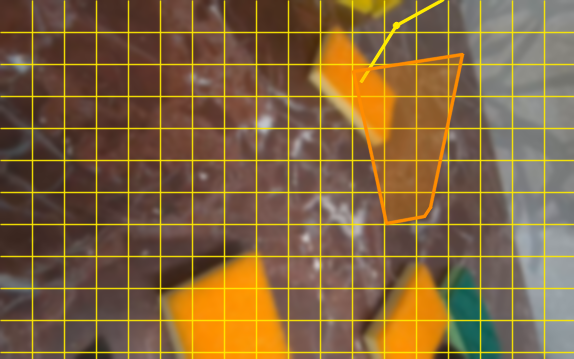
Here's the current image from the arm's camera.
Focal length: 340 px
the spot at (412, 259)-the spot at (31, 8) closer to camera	The spot at (31, 8).
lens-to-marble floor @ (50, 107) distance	7.4 in.
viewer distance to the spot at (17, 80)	7.1 in.
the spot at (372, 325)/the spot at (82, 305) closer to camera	The spot at (82, 305).
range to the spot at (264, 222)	10.8 in.
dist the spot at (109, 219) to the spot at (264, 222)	4.6 in.
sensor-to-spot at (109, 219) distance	7.8 in.
